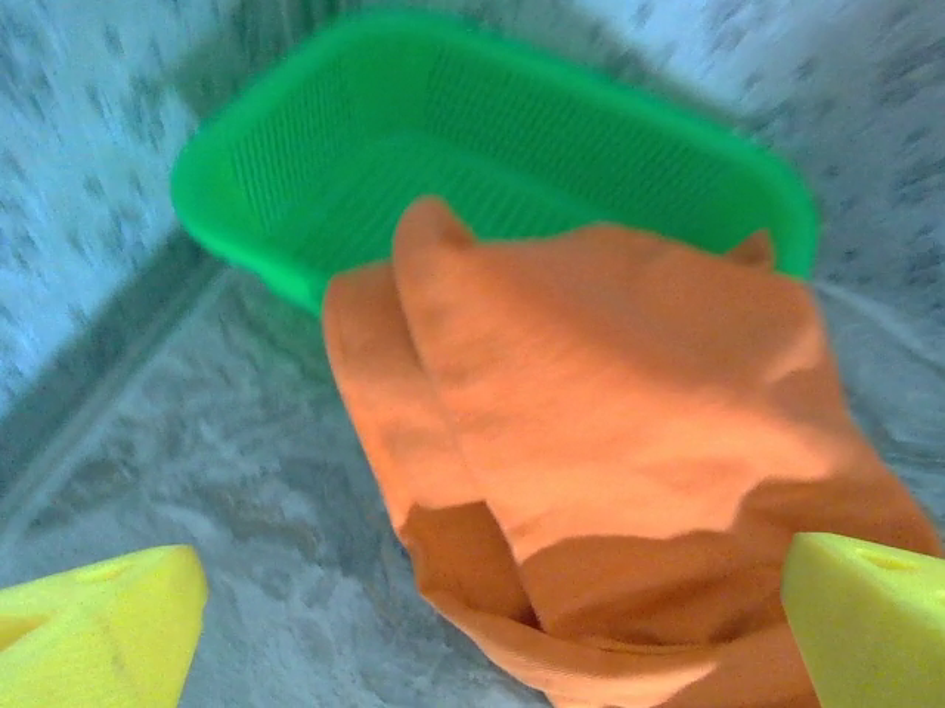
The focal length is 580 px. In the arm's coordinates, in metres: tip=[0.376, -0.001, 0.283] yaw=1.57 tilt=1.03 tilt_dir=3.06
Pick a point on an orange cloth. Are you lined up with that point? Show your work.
Orange cloth: at (606, 427)
Going straight down, the gripper lands at: (422, 683)
Gap right in the picture ≈ 0.072 m
Gap up in the picture ≈ 0.094 m
Picture right, in the arm's axes = (cos(yaw), sin(yaw)) = (cos(1.57), sin(1.57)) = (0.001, 1.000)
Picture up, in the arm's axes = (-sin(yaw), cos(yaw)) = (-1.000, 0.001)
Move = gap right × picture right + gap up × picture up = 0.072 × (0.001, 1.000) + 0.094 × (-1.000, 0.001) = (-0.094, 0.072) m
New position = tip + move = (0.376, -0.001) + (-0.094, 0.072) = (0.282, 0.071) m
Distance to move = √((-0.094)² + 0.072²) = 0.118 m
Lined up (within 0.02 m)? 0.118 ≥ 0.02, so no
